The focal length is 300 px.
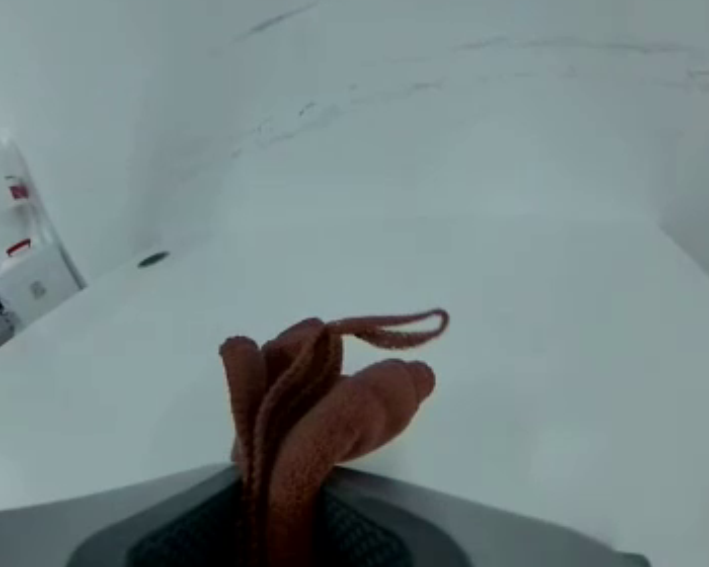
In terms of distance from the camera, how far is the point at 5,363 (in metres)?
0.261

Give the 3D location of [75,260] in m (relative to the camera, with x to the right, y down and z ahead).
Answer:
(-1.068, -0.119, 0.892)

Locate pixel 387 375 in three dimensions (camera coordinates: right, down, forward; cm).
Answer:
(1.2, 3.1, 10.4)

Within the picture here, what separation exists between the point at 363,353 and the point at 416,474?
86 millimetres

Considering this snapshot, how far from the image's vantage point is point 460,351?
19.5 cm

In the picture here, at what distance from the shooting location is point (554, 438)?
0.132m

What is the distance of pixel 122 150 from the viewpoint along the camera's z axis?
1.801 ft

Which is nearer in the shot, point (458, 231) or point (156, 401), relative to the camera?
point (156, 401)

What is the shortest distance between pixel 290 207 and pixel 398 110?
22.1 cm

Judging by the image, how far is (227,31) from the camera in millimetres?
376

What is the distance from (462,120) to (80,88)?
2.721ft

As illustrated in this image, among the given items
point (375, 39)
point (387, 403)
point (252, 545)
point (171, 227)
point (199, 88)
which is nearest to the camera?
point (252, 545)

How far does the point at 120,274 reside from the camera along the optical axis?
1.617 ft

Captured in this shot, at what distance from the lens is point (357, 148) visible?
418 mm

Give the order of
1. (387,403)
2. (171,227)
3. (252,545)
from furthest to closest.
(171,227) > (387,403) > (252,545)

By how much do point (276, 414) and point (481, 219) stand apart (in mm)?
376

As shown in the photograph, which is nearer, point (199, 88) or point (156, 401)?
point (156, 401)

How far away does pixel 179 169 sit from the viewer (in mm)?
527

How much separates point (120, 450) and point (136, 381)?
74mm

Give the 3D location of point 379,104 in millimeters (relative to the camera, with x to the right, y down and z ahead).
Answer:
(39, -233, 381)

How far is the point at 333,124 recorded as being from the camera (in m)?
0.411

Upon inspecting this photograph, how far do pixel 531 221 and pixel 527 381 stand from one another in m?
0.264
